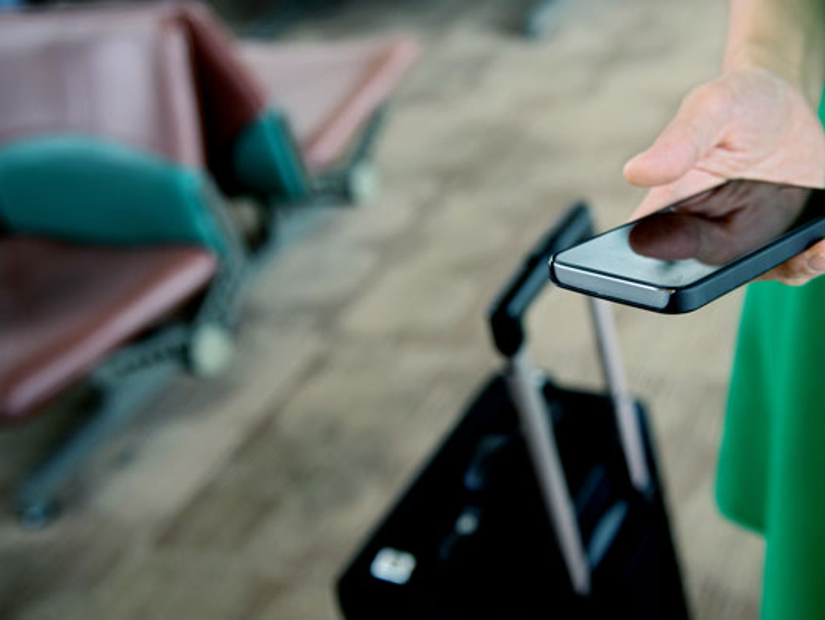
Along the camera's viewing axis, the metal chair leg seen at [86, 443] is 211 cm out.
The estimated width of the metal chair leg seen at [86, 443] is 4 cm.
